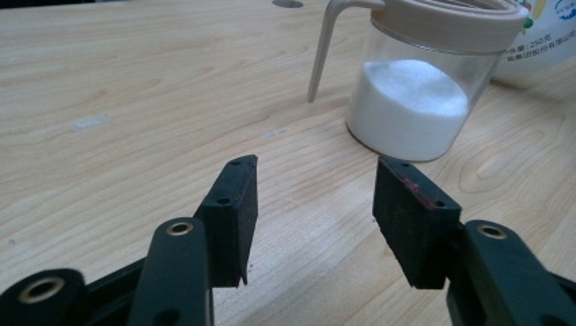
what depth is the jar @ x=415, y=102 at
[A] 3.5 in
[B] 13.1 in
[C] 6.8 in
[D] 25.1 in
[C]
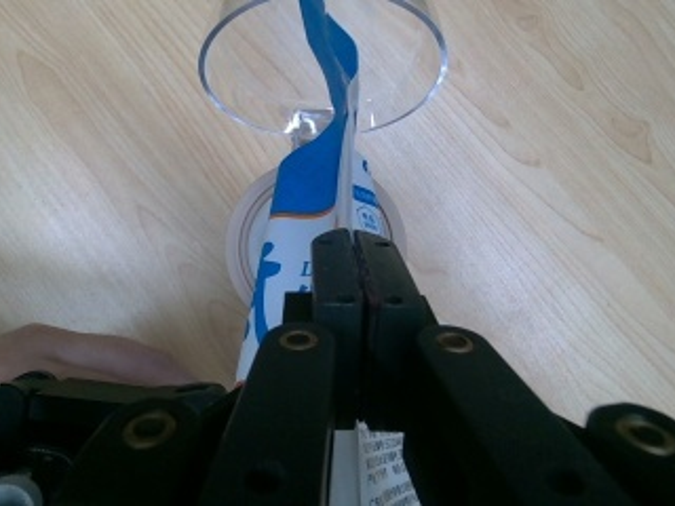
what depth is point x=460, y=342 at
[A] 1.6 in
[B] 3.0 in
[B]
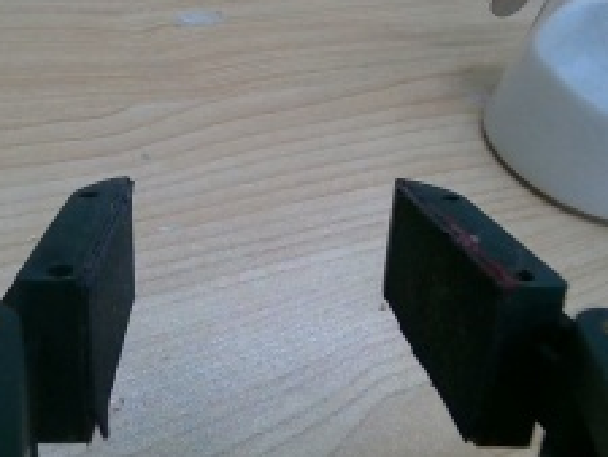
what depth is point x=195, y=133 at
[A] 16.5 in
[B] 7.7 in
[B]
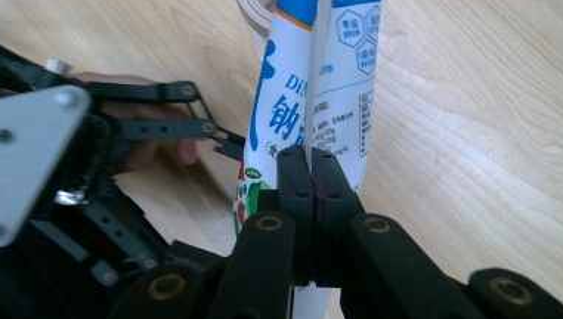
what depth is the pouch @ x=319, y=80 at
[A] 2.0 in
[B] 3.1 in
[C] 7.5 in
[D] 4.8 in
[D]
